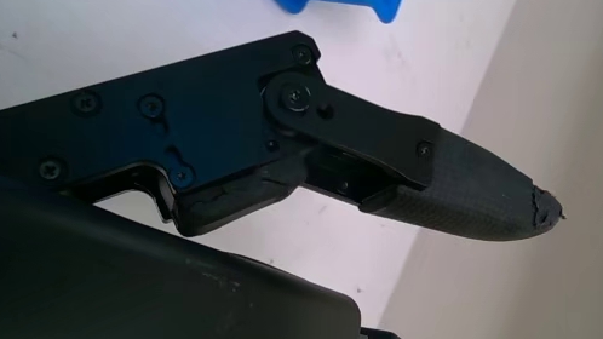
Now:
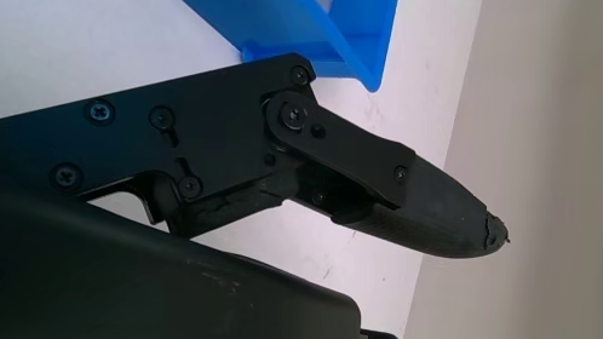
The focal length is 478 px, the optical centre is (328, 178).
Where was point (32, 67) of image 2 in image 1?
out of view
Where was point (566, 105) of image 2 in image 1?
[602, 77]
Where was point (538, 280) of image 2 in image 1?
[538, 249]
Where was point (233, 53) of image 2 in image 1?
out of view
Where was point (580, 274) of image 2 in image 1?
[582, 249]
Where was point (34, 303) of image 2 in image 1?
on the gripper
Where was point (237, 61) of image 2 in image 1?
out of view
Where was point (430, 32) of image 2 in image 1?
out of view
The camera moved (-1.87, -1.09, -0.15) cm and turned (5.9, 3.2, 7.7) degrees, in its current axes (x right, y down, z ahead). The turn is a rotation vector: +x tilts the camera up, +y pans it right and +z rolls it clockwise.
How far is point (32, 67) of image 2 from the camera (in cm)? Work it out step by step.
Same point in image 1: out of view, so can't triangulate
Depth ≈ 17.9 cm
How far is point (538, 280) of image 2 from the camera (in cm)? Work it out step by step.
Same point in image 1: (538, 249)
Lens distortion: small
Corrected for the turn = (538, 249) rotated by (-5.9, -3.2, -7.7) degrees = (521, 271)
Shift in x = 521 - 538 = -17 px
Pixels from centre = 521 - 328 = 193 px
Depth = (focal length · move right - pixels from centre · move ahead) / shift = (478 · (-1.87) - 193 · (-0.15)) / (-17) = (-893.86 - (-28.95)) / (-17) = -864.91 / (-17) = 50.9 cm
